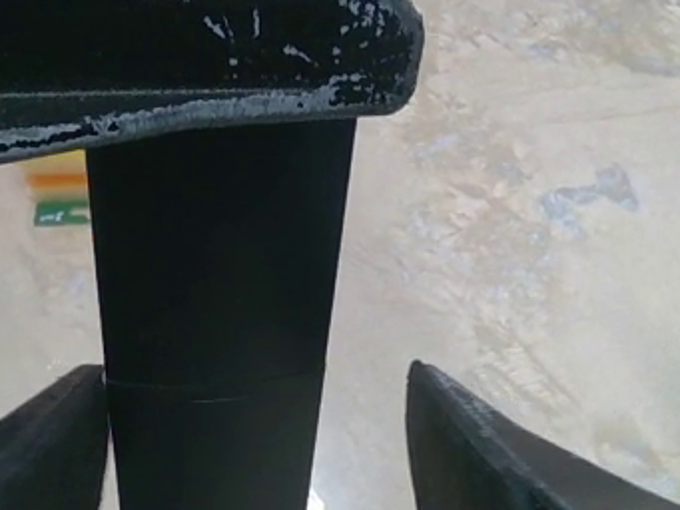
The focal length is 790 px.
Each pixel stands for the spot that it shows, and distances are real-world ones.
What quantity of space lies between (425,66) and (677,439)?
263 millimetres

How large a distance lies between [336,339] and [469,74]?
20.3 cm

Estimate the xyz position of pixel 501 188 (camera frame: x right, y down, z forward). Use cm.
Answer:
(8.9, -3.7, 45.2)

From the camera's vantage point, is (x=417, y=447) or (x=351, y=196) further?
(x=351, y=196)

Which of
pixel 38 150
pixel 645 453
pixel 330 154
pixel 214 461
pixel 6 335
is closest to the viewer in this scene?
pixel 38 150

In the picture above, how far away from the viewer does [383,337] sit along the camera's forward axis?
399mm

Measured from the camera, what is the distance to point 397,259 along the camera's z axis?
16.72 inches

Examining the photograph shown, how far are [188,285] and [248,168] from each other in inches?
0.82

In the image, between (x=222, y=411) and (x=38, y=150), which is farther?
(x=222, y=411)

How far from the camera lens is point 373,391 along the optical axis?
1.255ft

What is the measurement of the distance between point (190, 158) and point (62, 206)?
36.2cm

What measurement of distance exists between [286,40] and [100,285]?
5.3cm

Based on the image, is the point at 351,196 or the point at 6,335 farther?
the point at 351,196

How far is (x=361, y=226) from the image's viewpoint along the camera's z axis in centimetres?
43.7

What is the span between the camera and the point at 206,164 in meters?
0.107

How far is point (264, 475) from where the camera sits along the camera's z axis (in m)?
0.142

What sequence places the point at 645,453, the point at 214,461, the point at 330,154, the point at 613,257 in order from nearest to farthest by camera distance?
1. the point at 330,154
2. the point at 214,461
3. the point at 645,453
4. the point at 613,257

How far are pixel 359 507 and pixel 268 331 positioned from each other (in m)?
0.248

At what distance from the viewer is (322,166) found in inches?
4.47

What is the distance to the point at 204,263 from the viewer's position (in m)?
0.115

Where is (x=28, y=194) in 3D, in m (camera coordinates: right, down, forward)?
(-0.183, -0.036, 0.447)

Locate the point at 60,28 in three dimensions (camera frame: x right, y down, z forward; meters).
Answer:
(-0.029, -0.024, 0.081)

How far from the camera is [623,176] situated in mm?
458
